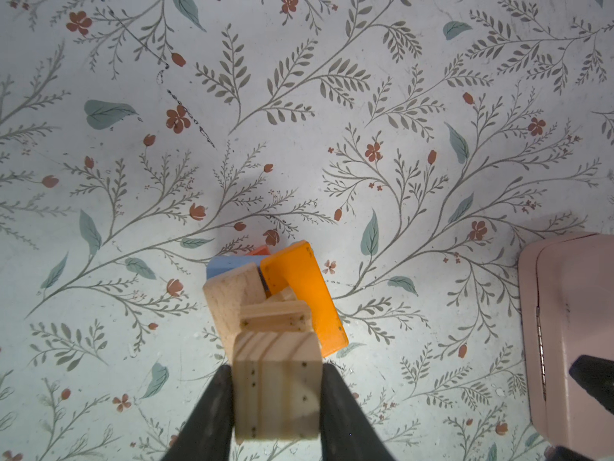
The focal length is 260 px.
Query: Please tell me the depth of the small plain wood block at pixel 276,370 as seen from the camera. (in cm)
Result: I'd say 8.1 cm.
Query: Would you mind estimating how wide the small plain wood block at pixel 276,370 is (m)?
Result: Around 0.027 m, I'd say.
